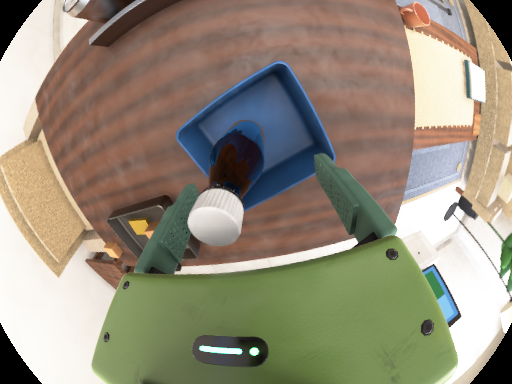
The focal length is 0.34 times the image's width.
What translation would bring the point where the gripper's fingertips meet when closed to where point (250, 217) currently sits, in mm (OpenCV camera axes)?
(-8, 55, 156)

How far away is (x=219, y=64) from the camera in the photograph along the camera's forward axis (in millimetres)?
173

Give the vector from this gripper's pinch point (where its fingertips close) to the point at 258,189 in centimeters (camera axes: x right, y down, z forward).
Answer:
(0.4, 0.7, 7.7)

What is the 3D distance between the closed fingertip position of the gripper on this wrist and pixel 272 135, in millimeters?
103

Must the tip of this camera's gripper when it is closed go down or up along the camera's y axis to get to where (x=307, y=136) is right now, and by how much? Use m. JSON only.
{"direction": "up", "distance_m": 0.066}

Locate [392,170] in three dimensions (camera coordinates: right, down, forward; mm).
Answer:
(253, -40, 249)

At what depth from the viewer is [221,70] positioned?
0.177 meters

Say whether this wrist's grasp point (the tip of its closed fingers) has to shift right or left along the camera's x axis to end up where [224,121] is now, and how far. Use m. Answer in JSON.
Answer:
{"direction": "left", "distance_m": 0.040}

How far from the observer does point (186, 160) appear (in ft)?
0.798

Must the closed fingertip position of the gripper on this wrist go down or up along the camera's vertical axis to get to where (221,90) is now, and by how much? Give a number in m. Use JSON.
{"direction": "up", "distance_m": 0.119}

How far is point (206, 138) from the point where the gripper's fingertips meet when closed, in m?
0.116

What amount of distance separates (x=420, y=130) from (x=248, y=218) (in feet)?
2.918

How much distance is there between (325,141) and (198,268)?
1939 mm

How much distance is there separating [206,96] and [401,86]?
0.300 m

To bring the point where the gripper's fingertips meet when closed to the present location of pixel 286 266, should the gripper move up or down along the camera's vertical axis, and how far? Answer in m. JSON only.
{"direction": "down", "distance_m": 0.032}

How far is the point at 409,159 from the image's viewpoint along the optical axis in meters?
0.236

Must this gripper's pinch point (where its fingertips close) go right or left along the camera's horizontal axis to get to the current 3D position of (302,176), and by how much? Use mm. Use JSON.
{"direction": "right", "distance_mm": 53}

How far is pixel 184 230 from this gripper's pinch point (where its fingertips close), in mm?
70

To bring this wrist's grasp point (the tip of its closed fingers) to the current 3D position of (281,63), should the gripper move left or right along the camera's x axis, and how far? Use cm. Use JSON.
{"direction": "right", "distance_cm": 2.3}

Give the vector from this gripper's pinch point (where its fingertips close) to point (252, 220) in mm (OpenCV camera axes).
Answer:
(-5, 61, 159)
